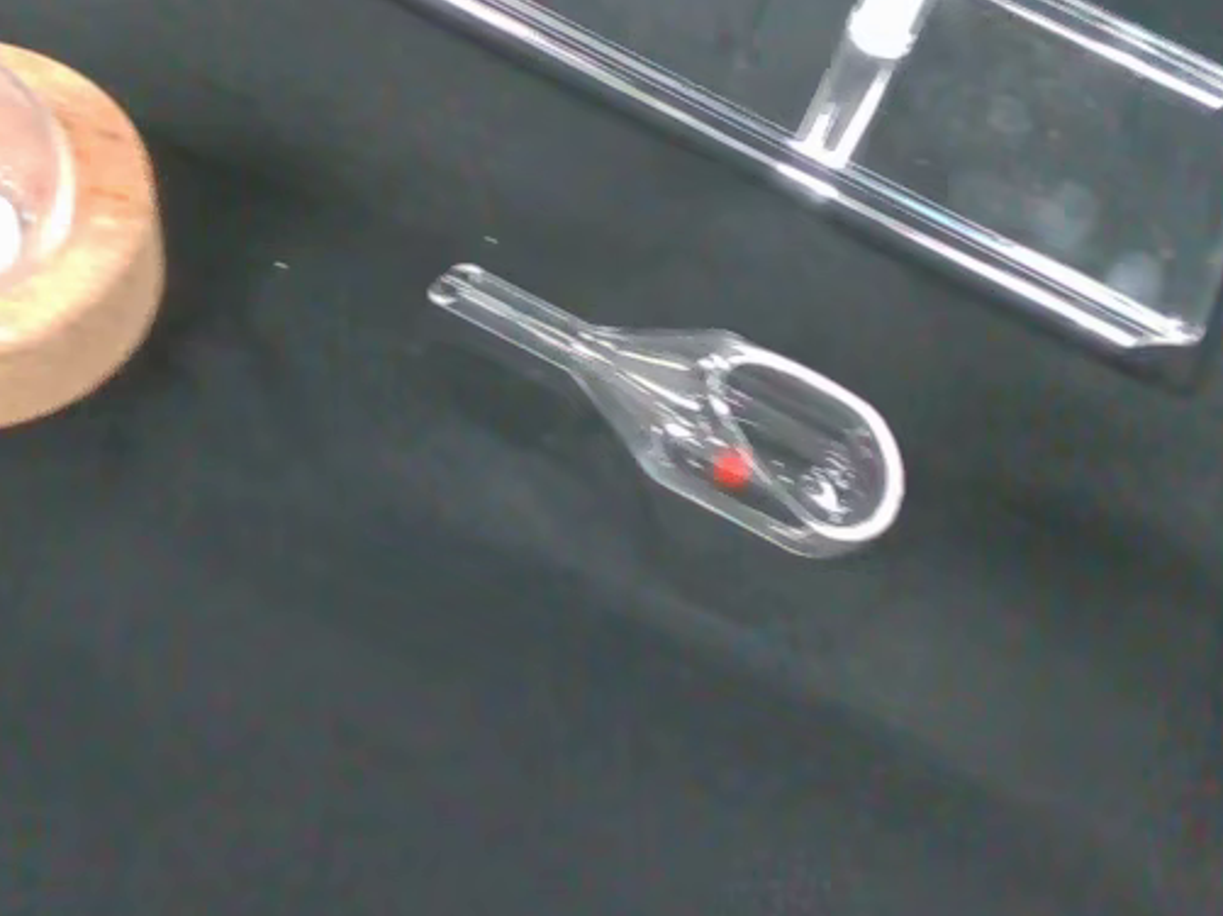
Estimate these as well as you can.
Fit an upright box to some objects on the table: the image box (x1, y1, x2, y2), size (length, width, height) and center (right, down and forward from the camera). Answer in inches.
1. clear glass flask: [429, 263, 904, 558], [4.3, 1.1, 1.1], [0.4, -0.6, 12.5] in

